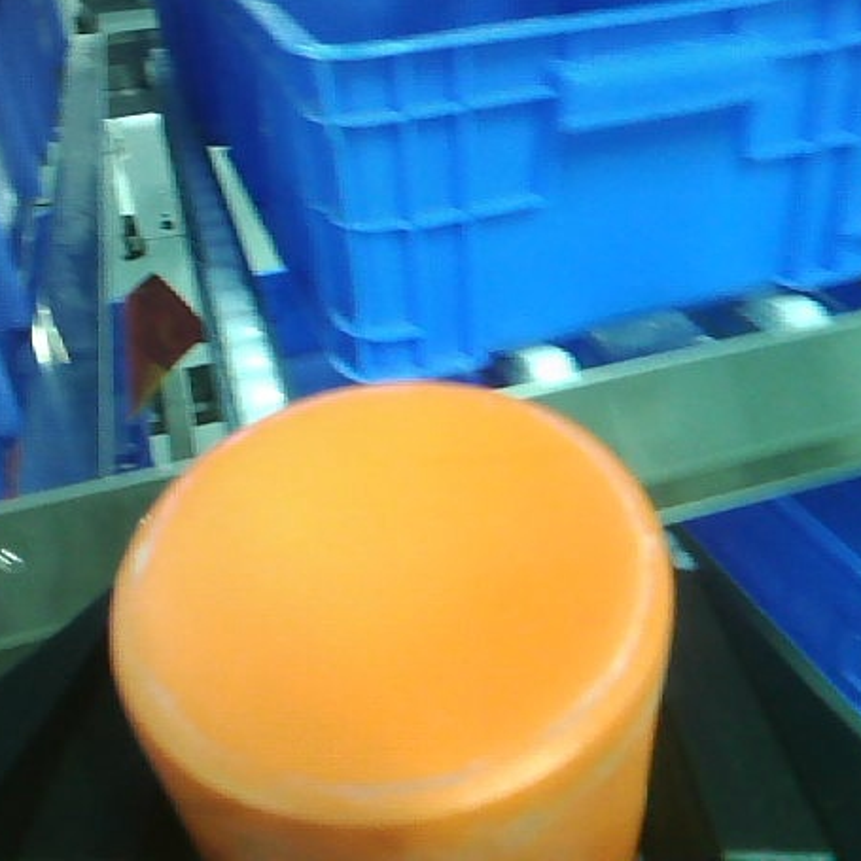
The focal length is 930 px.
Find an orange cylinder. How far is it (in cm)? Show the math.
Location: (392, 615)
Edge pixels: (110, 621), (672, 621)
Apparent size = 672 - 110 = 562 px
Real size ≈ 4.7 cm
Depth = focal length · real size / apparent size = 930 · 4.7 / 562 = 7.8 cm
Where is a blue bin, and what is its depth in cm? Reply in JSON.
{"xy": [579, 142], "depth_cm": 42.8}
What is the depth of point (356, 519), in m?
0.084
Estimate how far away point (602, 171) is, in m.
0.439
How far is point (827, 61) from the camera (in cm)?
44.5
